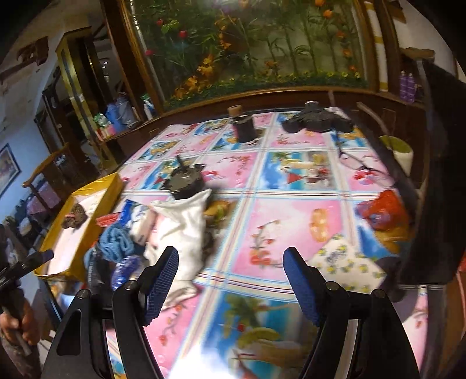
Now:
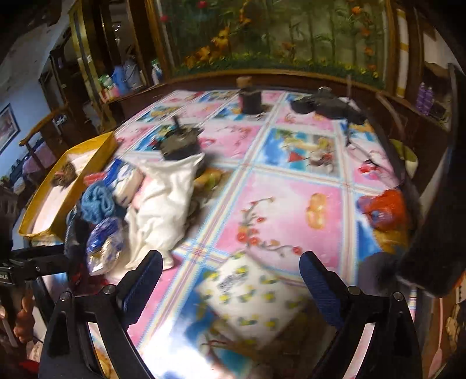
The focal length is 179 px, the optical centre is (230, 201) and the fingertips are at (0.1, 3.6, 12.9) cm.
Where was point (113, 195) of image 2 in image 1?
[130, 235]
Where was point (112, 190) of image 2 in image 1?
[129, 230]
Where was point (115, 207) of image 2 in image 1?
[134, 246]
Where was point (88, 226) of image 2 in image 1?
[108, 264]
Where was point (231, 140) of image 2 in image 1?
[232, 170]
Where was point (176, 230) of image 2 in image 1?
[194, 262]
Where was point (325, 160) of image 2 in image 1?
[321, 175]
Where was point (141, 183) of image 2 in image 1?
[155, 221]
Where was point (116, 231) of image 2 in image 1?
[138, 268]
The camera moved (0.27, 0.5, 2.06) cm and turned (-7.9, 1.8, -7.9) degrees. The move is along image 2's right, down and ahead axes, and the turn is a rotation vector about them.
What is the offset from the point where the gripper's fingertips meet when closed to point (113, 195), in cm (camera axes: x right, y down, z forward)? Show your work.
In image 1: (130, 235)
Lens distortion: too large to triangulate
Depth ≈ 19.7 cm
Right of the camera ≈ -15.1 cm
Down from the camera ≈ -0.7 cm
Offset = (right, down, depth) − fingertips = (-15.1, -0.7, 19.7) − (0.1, 3.6, 12.9) = (-15.2, -4.3, 6.8) cm
Between the fingers? no
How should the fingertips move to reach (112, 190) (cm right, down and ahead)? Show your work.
In image 1: (129, 230)
Lens distortion: too large to triangulate
Depth ≈ 20.1 cm
Right of the camera ≈ -15.6 cm
Down from the camera ≈ -1.4 cm
Offset = (right, down, depth) − fingertips = (-15.6, -1.4, 20.1) − (0.1, 3.6, 12.9) = (-15.7, -5.0, 7.2) cm
Between the fingers? no
